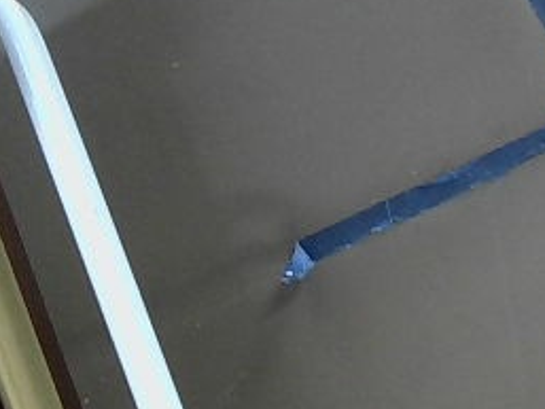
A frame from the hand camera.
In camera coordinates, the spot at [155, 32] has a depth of 38cm.
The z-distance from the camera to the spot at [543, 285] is 34cm.
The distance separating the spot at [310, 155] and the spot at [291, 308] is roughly 6cm.
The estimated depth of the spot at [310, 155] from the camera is 36cm.
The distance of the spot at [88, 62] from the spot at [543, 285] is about 19cm.
